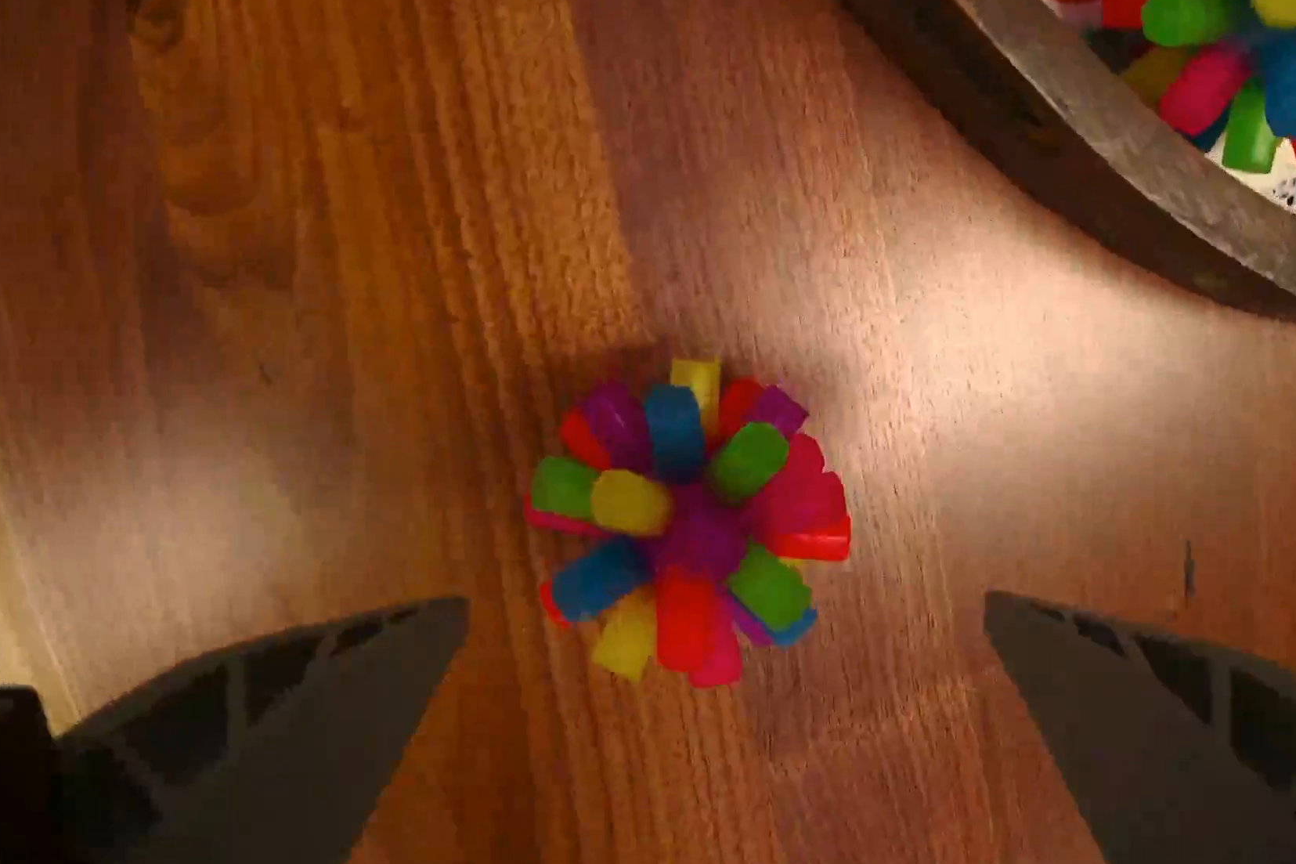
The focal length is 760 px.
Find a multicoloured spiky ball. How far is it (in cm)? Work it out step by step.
Location: (702, 486)
Edge pixels: (643, 398), (739, 677)
Size in the image = √((739 − 643)² + (677 − 398)²) = 295 px
Real size ≈ 6.5 cm
Depth = focal length × real size ÷ size in the image = 760 × 6.5 ÷ 295 = 16.7 cm
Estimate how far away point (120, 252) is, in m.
0.199
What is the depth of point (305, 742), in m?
0.075
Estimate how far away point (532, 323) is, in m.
0.205
